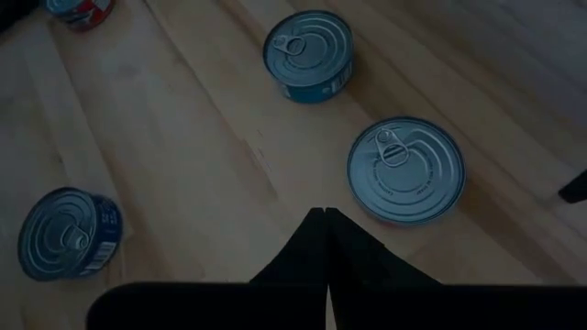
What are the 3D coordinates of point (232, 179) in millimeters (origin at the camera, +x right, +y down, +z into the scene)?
(-60, 12, 288)

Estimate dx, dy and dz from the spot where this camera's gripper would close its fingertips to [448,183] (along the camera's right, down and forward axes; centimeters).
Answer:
(10.1, -0.6, 10.6)

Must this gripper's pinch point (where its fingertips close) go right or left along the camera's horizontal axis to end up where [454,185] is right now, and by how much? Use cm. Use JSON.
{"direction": "right", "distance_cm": 10.6}

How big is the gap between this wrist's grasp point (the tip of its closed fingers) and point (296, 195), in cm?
16.0

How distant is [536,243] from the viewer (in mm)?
220

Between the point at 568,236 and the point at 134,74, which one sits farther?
the point at 134,74

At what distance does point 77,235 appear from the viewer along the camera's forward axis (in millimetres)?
268

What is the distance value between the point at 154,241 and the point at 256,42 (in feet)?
0.774

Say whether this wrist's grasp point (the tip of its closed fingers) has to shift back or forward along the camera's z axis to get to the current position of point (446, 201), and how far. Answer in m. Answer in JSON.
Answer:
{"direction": "forward", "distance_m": 0.104}

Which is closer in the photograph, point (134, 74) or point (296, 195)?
point (296, 195)

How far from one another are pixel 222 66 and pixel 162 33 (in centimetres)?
10.6

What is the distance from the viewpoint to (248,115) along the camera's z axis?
1.002 feet

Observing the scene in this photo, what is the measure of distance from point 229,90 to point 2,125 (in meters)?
0.315

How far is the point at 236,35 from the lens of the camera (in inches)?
13.46

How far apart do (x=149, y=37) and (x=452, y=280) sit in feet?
1.380

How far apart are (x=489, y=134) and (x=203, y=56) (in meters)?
0.304

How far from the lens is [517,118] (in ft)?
0.818

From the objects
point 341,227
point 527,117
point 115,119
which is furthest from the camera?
point 115,119

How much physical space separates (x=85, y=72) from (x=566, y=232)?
52.4 centimetres

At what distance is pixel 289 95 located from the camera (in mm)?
288

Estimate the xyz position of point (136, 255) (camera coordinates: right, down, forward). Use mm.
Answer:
(-153, 85, 284)

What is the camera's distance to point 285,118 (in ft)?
0.969

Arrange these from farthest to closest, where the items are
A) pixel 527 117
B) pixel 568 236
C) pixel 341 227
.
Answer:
pixel 527 117, pixel 568 236, pixel 341 227

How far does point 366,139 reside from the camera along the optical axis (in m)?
0.240

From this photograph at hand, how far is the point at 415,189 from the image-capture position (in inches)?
8.68

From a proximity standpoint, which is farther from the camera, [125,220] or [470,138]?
[125,220]

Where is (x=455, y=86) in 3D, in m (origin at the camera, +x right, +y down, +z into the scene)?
(0.147, -0.073, 0.269)
